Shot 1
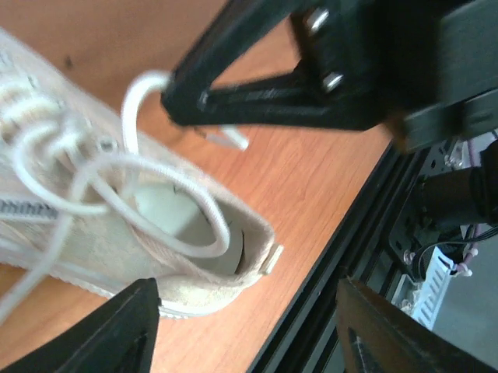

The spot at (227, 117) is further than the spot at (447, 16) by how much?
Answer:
2.0 inches
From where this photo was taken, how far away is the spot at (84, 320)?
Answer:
2.7 inches
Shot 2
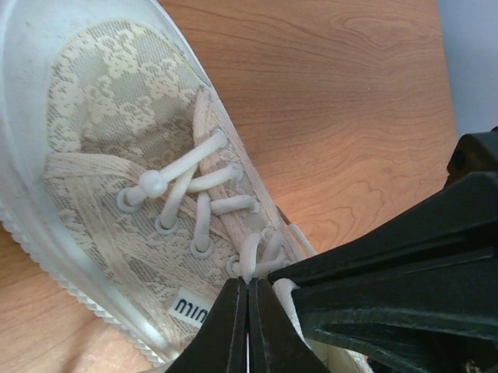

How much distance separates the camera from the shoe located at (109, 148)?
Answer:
4.7 inches
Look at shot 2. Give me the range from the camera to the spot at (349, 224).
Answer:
11.1 inches
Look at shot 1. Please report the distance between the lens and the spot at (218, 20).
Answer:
4.2 inches
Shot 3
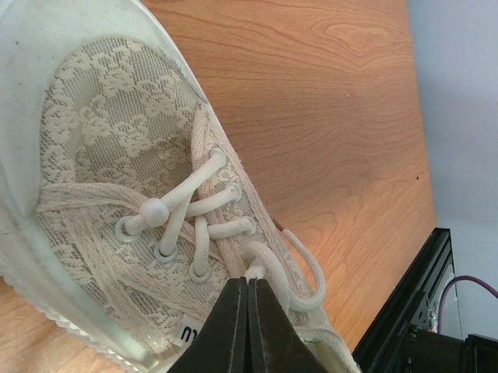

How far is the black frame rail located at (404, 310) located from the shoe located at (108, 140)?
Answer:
17.4 inches
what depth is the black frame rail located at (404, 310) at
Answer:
16.2 inches
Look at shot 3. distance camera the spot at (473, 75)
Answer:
20.4 inches
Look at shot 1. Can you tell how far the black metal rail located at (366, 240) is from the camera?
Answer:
12.2 inches
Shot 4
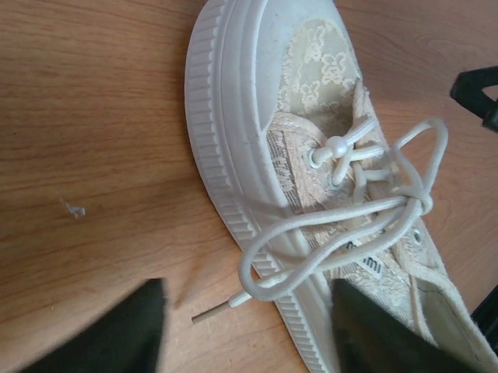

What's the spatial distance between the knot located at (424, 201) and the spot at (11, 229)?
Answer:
6.5 inches
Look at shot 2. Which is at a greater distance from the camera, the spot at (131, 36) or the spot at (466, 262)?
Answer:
the spot at (131, 36)
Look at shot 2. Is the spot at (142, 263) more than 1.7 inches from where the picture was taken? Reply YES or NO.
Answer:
YES
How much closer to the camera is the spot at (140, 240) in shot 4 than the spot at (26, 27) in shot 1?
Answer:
2.1 inches
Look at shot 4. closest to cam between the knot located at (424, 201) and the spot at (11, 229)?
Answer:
the spot at (11, 229)
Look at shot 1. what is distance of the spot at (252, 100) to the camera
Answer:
4.7 inches
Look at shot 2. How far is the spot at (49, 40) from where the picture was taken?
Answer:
3.6 inches
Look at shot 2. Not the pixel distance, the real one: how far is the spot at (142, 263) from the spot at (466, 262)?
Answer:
3.9 inches
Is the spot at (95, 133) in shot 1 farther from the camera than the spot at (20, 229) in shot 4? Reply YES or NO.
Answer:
YES
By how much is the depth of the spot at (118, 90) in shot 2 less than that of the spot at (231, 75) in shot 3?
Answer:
3.5 inches
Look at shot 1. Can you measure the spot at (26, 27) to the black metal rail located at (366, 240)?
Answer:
12.9 inches
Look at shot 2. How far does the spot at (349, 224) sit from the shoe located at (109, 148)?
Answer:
9.0 inches
